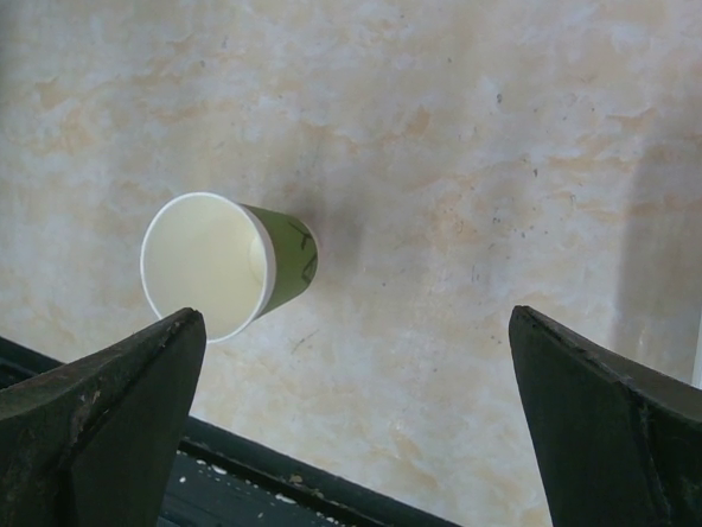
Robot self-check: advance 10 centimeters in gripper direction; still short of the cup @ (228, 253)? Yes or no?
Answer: Yes
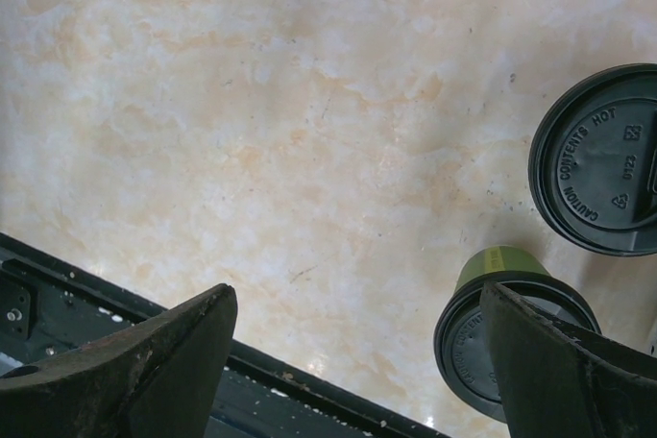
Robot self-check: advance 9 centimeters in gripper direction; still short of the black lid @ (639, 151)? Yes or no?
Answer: No
